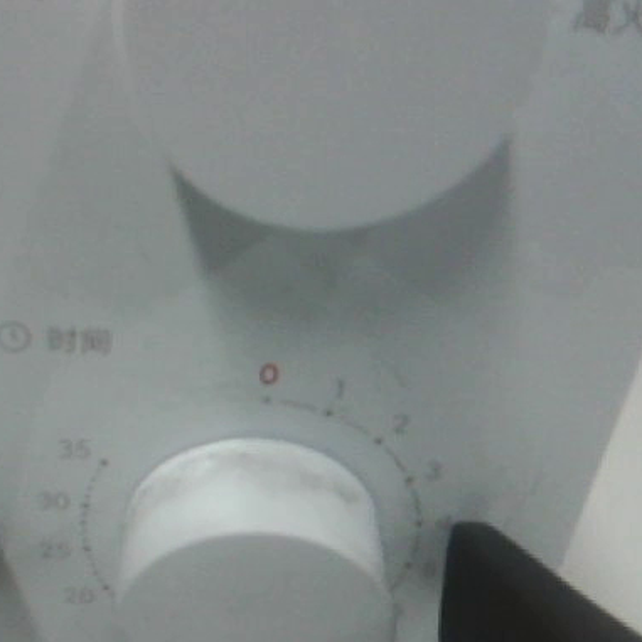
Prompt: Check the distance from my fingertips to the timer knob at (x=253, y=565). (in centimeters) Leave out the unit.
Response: 1.9

